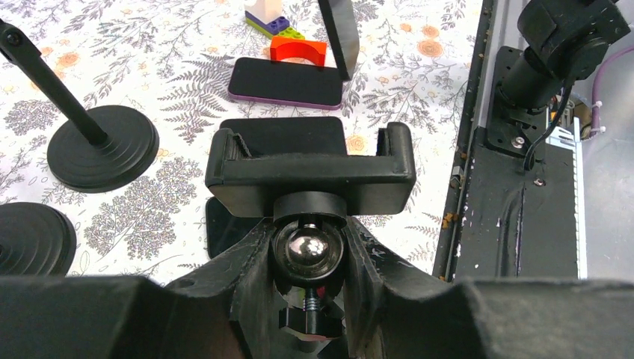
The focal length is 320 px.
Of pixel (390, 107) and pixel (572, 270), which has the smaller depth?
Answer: I'd say pixel (572, 270).
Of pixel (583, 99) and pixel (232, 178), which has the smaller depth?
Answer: I'd say pixel (232, 178).
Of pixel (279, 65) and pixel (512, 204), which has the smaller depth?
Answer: I'd say pixel (512, 204).
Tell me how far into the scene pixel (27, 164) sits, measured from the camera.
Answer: About 35.1 centimeters from the camera.
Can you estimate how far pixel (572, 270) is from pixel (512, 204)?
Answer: I get 8.3 centimeters.
